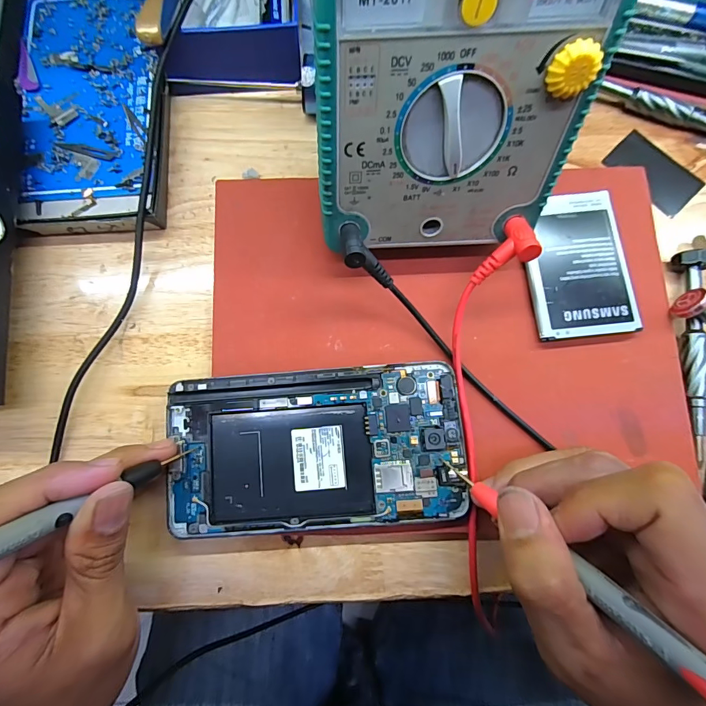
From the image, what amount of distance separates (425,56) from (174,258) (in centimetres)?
16.2

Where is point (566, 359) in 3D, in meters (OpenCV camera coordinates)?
(0.111, 0.003, 0.219)

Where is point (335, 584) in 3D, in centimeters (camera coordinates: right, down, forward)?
(-1.0, 11.7, 20.3)

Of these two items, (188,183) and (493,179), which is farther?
(188,183)

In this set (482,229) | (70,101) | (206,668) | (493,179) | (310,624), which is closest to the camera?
(493,179)

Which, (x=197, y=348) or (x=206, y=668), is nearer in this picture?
(x=197, y=348)

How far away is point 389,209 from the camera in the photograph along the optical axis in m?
0.184

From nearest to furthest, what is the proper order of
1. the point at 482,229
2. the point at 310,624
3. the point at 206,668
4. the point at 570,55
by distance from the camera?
the point at 570,55 < the point at 482,229 < the point at 206,668 < the point at 310,624

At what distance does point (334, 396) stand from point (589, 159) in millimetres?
208

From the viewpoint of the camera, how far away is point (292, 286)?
0.701ft

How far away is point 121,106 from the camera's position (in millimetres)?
224

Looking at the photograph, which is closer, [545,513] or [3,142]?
[545,513]

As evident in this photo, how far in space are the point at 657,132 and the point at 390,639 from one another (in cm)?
46.7

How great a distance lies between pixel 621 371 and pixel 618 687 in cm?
13.7

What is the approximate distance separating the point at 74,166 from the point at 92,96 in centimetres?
4.8

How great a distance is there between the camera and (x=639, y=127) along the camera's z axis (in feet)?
0.821

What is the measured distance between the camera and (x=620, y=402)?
21.8cm

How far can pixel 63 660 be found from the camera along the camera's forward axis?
0.140 metres

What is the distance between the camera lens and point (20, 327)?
0.682 feet

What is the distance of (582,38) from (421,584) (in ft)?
0.779

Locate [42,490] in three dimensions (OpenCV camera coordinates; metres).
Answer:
(-0.114, 0.050, 0.136)

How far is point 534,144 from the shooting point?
0.166m

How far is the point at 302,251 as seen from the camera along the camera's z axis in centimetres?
21.7
